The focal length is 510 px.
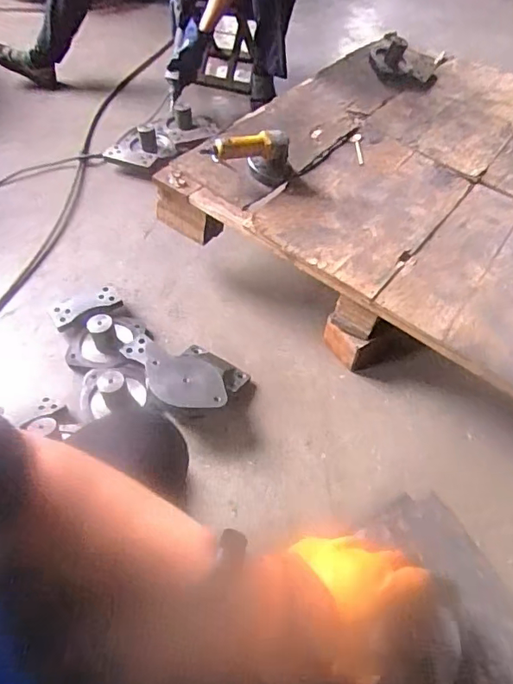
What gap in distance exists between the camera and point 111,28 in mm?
2231

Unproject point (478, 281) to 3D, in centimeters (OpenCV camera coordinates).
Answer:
(44.7, -12.2, 103.4)

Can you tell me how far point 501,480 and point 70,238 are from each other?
45.64 inches

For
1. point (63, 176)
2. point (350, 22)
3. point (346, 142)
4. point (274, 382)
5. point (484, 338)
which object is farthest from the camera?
point (350, 22)

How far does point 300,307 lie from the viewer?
118.1 cm

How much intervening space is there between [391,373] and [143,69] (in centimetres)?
169.0

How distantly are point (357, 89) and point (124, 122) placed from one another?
76.8 cm

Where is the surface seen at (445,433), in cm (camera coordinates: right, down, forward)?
(35.9, 17.3, 97.8)

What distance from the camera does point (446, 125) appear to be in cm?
144.0

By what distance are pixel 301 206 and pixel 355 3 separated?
175.9 centimetres

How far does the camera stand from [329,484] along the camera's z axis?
0.961 meters

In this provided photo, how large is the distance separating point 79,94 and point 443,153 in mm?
1269

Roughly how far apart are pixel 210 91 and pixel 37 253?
988 mm

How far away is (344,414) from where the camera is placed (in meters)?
1.017

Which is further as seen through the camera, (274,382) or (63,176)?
(63,176)

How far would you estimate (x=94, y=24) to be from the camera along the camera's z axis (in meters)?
2.250

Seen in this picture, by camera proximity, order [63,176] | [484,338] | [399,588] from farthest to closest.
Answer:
[63,176], [484,338], [399,588]

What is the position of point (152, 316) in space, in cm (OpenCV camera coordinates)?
(-23.5, -5.8, 116.2)

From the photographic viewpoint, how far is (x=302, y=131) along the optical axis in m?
1.315

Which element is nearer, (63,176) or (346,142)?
(346,142)

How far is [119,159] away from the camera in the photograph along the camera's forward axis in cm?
151.0

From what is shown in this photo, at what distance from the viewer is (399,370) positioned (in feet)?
3.430

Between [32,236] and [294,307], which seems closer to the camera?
[294,307]
